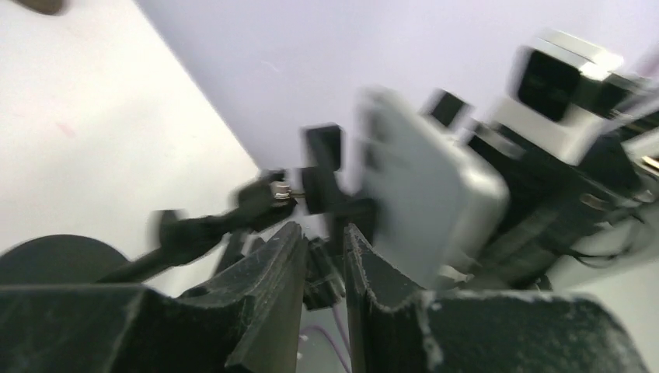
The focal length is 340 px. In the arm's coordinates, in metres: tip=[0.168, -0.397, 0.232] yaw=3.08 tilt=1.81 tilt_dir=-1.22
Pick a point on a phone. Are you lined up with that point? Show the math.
Phone: pixel (437, 189)
Going straight down, the gripper lands at: (323, 227)
Gap right in the image ≈ 0.003 m
Gap up in the image ≈ -0.013 m, after correcting for the viewing angle (in raw pixels, the point is above the landing spot)
Image right, in the arm's axes = (cos(yaw), sin(yaw)) = (cos(3.08), sin(3.08)) = (-0.998, 0.062)
Image up, in the arm's axes = (-sin(yaw), cos(yaw)) = (-0.062, -0.998)
Move = gap right · image right + gap up · image up = 0.003 · (-0.998, 0.062) + (-0.013) · (-0.062, -0.998) = (-0.002, 0.013) m
New position = tip + move = (0.168, -0.397) + (-0.002, 0.013) = (0.166, -0.384) m
Length of the move = √((-0.002)² + 0.013²) = 0.013 m
Lined up (within 0.02 m)? 0.013 < 0.02, so yes
